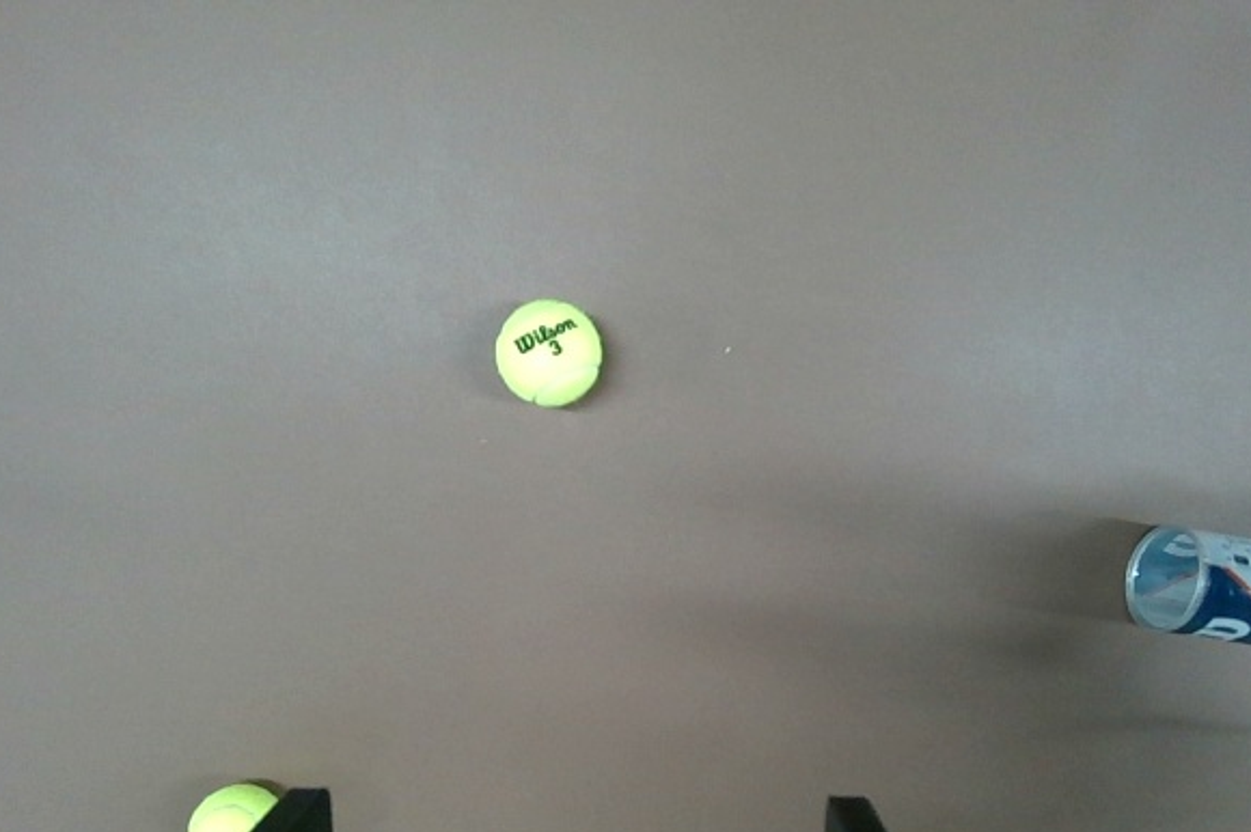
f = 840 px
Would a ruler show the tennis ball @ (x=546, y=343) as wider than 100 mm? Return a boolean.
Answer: False
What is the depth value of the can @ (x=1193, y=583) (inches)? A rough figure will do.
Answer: 21 in.
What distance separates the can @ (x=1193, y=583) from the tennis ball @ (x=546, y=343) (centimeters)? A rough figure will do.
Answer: 45 cm.
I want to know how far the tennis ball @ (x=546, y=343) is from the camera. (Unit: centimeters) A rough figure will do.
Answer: 52 cm.
